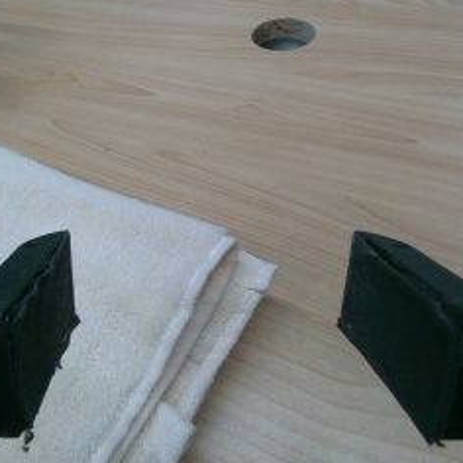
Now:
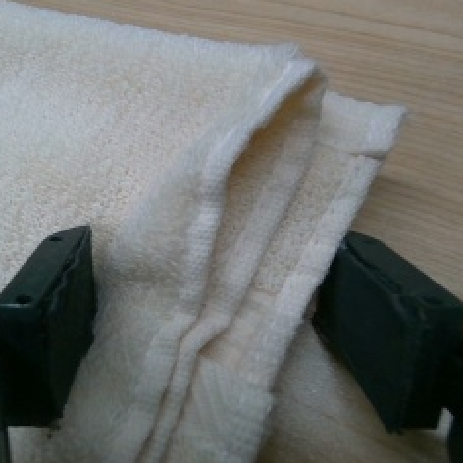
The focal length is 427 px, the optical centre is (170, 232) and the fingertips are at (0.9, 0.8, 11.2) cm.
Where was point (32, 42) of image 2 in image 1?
[76, 201]
